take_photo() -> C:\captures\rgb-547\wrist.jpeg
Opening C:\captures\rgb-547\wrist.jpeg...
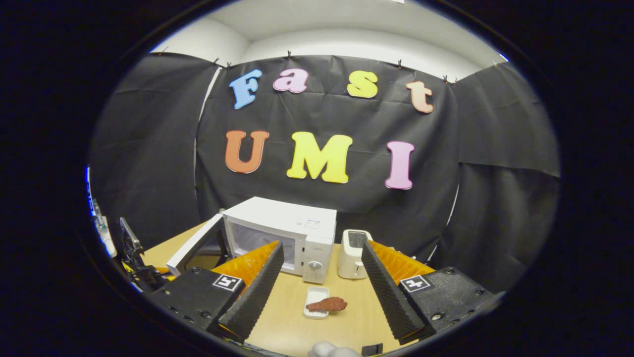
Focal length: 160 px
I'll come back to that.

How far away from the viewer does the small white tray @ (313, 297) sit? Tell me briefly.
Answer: 0.398 metres from the camera.
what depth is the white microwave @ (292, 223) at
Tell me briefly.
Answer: Its depth is about 0.524 metres.
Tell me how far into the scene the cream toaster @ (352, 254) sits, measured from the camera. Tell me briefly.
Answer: Depth: 0.504 metres.
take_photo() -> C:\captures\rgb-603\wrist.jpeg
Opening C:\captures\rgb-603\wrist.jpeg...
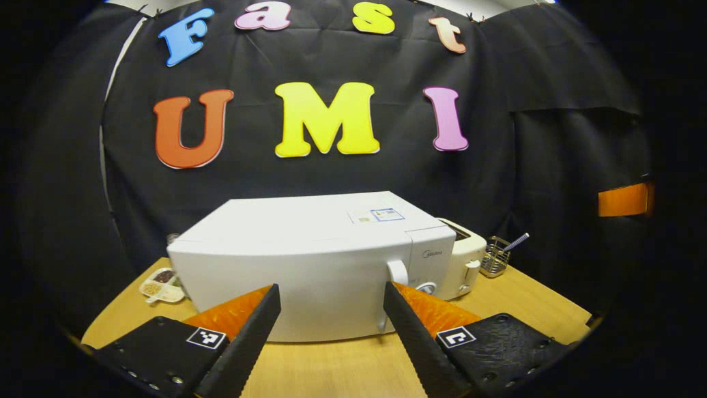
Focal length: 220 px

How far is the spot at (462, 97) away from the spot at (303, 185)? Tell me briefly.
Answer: About 0.747 metres.
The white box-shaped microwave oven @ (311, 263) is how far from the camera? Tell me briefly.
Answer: I'd estimate 0.235 metres.
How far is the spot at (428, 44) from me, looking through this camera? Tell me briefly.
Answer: Somewhere near 0.675 metres.
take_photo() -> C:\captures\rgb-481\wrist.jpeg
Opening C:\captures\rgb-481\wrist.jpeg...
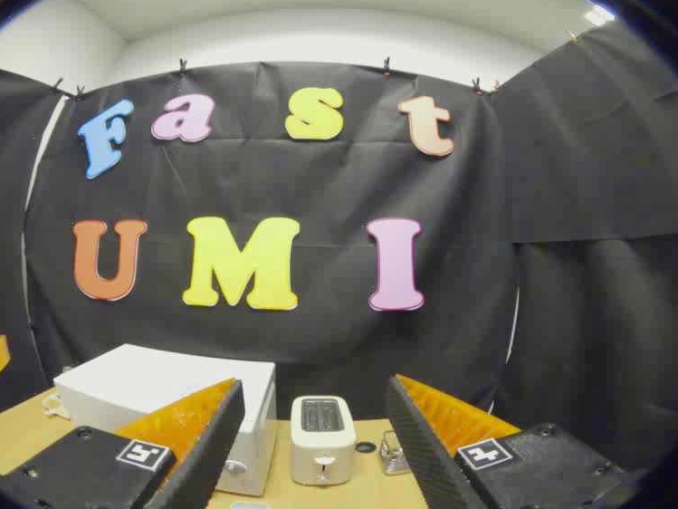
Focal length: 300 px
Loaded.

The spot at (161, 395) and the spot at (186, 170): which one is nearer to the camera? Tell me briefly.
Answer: The spot at (161, 395), it seems.
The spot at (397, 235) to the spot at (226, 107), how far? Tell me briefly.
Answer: About 0.773 metres apart.
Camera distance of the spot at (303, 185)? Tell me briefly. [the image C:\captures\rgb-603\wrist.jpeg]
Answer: I'd estimate 0.678 metres.
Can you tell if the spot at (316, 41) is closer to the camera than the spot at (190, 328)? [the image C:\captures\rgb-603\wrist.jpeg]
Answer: No.
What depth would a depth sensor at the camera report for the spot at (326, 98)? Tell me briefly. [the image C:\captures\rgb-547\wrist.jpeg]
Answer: Roughly 0.851 metres from the viewpoint.
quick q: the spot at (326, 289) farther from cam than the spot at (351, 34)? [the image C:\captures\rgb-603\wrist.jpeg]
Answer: No.
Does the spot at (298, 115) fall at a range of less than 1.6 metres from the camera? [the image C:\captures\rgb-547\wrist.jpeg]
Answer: Yes.
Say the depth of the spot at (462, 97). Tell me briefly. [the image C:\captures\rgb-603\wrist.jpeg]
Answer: It's roughly 0.728 metres from the lens.
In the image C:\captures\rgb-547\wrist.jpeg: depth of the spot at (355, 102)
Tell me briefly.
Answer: Its depth is about 0.828 metres.
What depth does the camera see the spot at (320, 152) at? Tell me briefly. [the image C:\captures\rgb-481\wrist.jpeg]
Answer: Around 0.873 metres.
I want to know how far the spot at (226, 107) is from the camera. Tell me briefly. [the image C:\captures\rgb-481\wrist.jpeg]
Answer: It's about 0.840 metres away.
